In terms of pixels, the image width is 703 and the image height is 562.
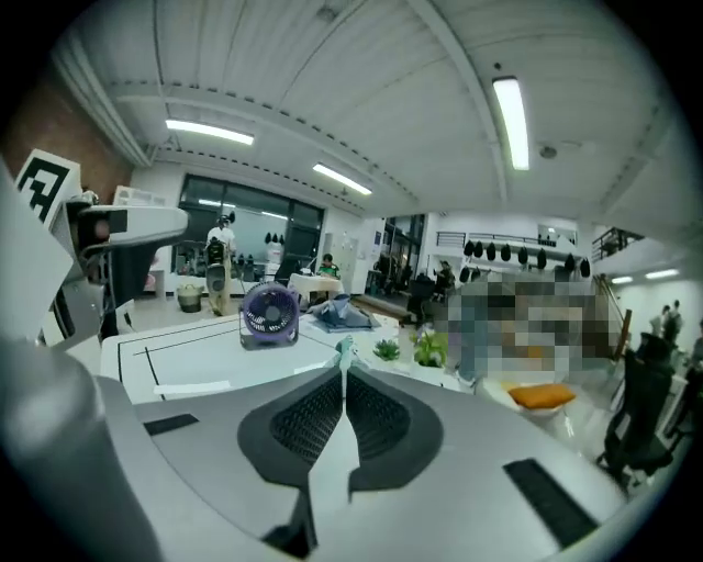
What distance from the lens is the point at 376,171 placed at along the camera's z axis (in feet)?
8.588

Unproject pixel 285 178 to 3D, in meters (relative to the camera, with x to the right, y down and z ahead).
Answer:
(-1.438, -2.538, 3.378)

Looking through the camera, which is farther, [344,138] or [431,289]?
[431,289]

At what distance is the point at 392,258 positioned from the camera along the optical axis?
207.82 inches

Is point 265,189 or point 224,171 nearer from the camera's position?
point 224,171

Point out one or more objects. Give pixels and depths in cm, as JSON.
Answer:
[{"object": "pouch", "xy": [344, 315], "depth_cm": 105.5}]

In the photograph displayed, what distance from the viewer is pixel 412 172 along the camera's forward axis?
2476mm

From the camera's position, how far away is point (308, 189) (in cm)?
377.4

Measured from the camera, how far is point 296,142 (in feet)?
6.863

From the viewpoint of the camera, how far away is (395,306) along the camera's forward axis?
4098 mm

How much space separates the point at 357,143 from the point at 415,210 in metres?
2.301

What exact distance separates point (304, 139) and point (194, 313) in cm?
312.6

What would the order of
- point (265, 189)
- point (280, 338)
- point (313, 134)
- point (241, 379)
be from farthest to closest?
point (265, 189) → point (313, 134) → point (280, 338) → point (241, 379)

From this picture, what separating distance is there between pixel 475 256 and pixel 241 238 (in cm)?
474.5

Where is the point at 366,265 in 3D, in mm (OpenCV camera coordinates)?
(600, -623, 4899)

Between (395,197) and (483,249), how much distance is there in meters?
2.275

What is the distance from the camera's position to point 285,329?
0.436 metres

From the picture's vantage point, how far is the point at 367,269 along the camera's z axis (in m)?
4.975
